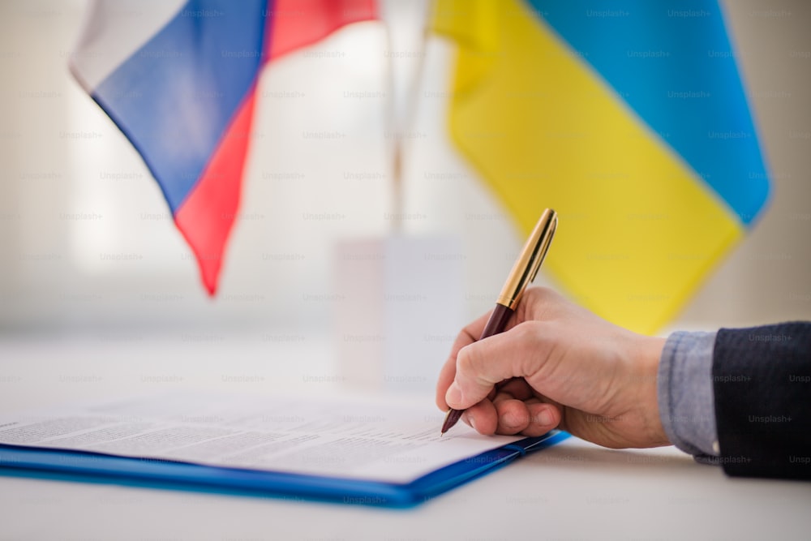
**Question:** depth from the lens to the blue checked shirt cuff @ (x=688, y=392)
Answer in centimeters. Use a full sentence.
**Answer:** The blue checked shirt cuff @ (x=688, y=392) sits 56 cm from the camera.

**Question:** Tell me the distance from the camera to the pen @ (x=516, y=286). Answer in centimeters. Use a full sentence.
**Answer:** The pen @ (x=516, y=286) appears at a camera distance of 63 cm.

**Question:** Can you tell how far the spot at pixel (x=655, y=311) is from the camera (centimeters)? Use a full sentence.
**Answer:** The z-distance from the camera to the spot at pixel (x=655, y=311) is 94 cm.

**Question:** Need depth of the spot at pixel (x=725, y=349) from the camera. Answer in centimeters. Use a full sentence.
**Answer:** The estimated depth of the spot at pixel (x=725, y=349) from the camera is 55 cm.

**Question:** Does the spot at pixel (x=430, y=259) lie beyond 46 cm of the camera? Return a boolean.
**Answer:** True

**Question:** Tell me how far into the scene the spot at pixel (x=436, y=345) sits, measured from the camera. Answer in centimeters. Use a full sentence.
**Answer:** The camera depth at the spot at pixel (x=436, y=345) is 85 cm.

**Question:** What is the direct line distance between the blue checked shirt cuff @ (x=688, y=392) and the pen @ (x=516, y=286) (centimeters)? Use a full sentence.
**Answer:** Taking depth into account, the blue checked shirt cuff @ (x=688, y=392) and the pen @ (x=516, y=286) are 12 cm apart.

